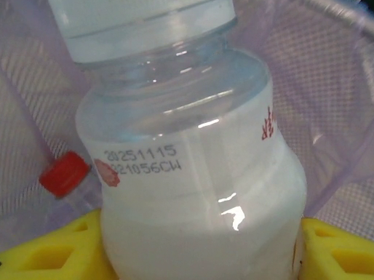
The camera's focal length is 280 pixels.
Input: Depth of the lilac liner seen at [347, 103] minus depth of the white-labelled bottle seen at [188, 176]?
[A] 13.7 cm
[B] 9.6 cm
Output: [B] 9.6 cm
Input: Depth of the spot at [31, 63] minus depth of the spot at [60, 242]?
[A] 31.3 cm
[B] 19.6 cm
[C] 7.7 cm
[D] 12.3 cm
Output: [C] 7.7 cm
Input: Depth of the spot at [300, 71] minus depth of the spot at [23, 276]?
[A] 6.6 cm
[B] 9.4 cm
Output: [B] 9.4 cm
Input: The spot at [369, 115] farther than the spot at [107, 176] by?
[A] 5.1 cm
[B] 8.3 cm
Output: [B] 8.3 cm
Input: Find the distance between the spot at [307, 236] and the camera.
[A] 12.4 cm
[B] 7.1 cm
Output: [B] 7.1 cm
